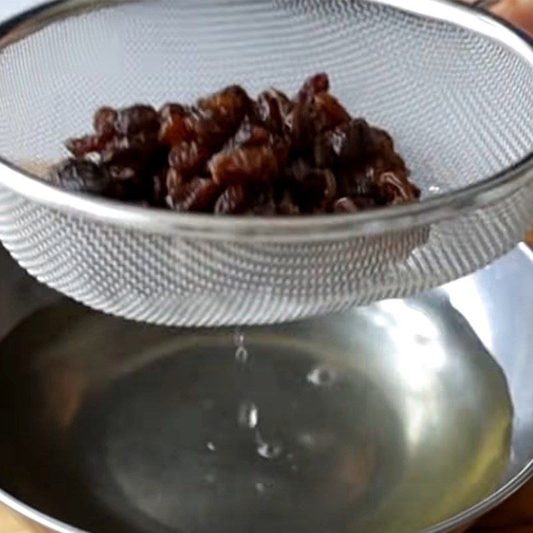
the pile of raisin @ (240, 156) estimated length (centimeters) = 8
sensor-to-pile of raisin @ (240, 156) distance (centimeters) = 40
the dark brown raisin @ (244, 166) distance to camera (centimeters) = 40
